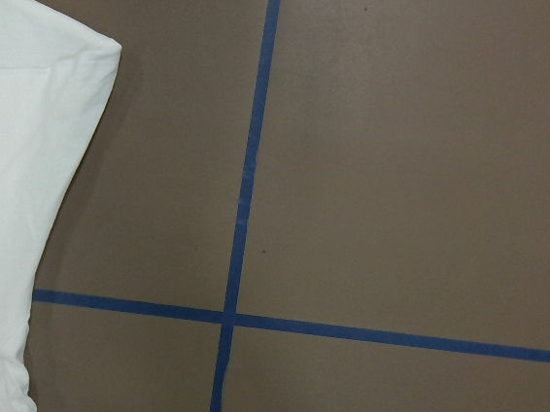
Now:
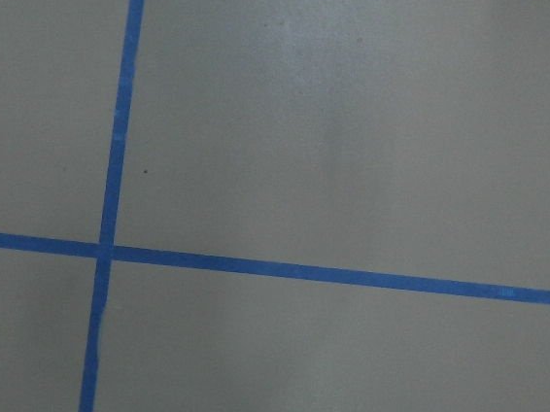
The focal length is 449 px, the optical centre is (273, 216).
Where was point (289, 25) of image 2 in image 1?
[385, 129]
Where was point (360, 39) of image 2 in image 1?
[445, 141]
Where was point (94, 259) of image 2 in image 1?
[219, 325]
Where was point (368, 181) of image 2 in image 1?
[450, 262]
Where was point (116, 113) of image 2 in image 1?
[239, 201]
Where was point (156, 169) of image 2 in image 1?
[272, 249]
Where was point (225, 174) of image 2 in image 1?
[330, 254]
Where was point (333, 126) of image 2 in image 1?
[421, 215]
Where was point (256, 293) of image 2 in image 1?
[353, 356]
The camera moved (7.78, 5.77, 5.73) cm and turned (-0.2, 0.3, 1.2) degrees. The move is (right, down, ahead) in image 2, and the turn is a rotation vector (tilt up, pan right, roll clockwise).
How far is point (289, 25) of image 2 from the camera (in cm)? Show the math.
Match in image 1: (385, 129)
Lens distortion: small
Corrected for the turn = (385, 129) rotated by (0.2, -0.3, -1.2) degrees = (381, 125)
Parallax in y = 125 − 25 = 100 px
Pixels from centre = 125 − 216 = -91 px
Depth = (focal length × move down − pixels from centre × move ahead) / parallax = (449 × 5.77 − (-91) × 5.73) / 100 = (2590.73 − (-521.43)) / 100 = 3112.16 / 100 = 31.1 cm
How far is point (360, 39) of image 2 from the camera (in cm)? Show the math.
Match in image 1: (445, 141)
Lens distortion: small
Corrected for the turn = (445, 141) rotated by (0.2, -0.3, -1.2) degrees = (441, 136)
Parallax in y = 136 − 39 = 97 px
Pixels from centre = 136 − 216 = -80 px
Depth = (focal length × move down − pixels from centre × move ahead) / parallax = (449 × 5.77 − (-80) × 5.73) / 97 = (2590.73 − (-458.4)) / 97 = 3049.13 / 97 = 31.4 cm
